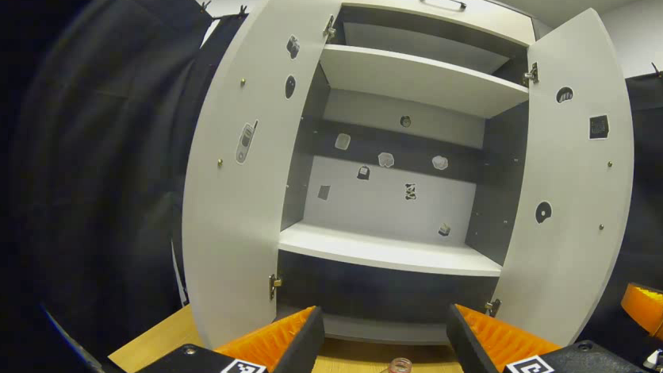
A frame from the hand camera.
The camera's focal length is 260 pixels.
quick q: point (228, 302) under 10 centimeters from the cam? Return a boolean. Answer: False
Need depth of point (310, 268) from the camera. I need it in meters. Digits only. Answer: 0.694
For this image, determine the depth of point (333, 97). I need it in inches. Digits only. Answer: 28.3
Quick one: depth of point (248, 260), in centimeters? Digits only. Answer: 33.6
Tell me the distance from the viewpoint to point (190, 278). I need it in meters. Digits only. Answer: 0.211
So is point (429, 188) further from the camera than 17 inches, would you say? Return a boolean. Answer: True
